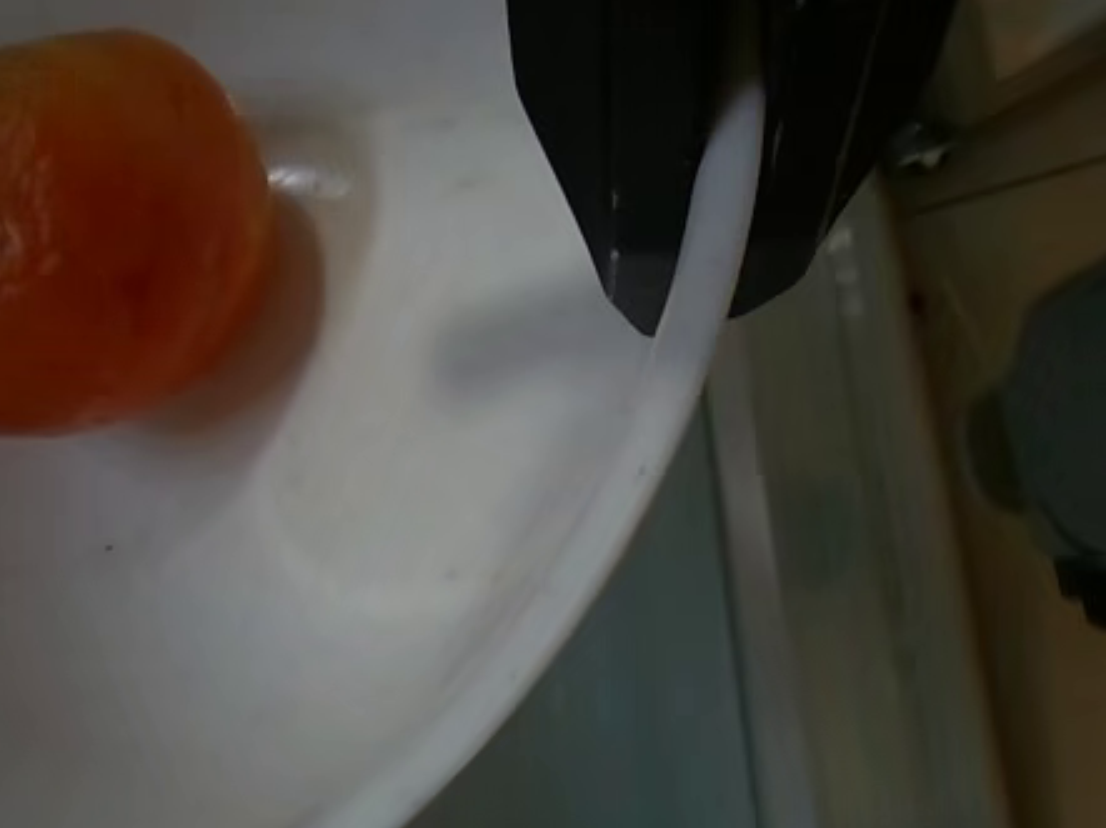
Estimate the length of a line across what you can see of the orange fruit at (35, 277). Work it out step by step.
True size: about 4.9 cm
Opposite edges: (35, 43), (35, 431)
Apparent size = 431 - 43 = 388 px
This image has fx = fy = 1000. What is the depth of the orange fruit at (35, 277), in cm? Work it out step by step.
Depth = focal length * true size / apparent size = 1000 * 4.9 / 388 = 12.6 cm
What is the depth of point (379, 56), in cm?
15.0
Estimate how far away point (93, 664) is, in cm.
13.9
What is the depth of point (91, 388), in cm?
12.9
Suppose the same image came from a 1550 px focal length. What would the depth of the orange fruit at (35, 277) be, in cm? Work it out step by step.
Depth = focal length * true size / apparent size = 1550 * 4.9 / 388 = 19.6 cm
